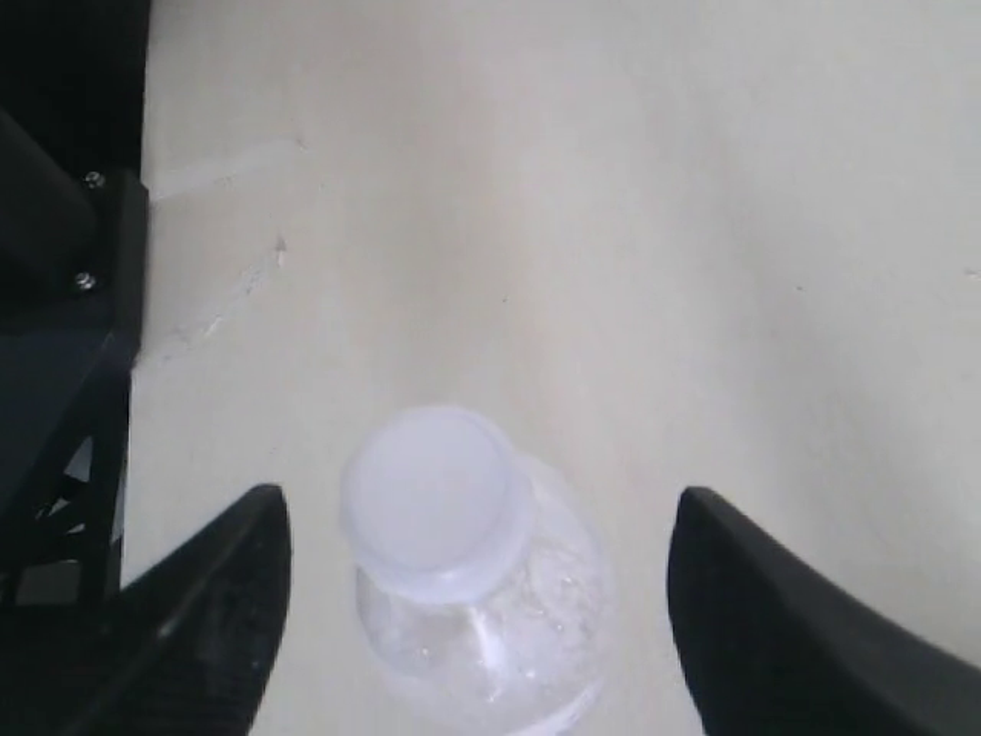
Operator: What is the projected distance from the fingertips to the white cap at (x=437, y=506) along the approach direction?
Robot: 0.6 centimeters
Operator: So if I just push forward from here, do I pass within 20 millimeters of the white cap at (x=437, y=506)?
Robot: yep
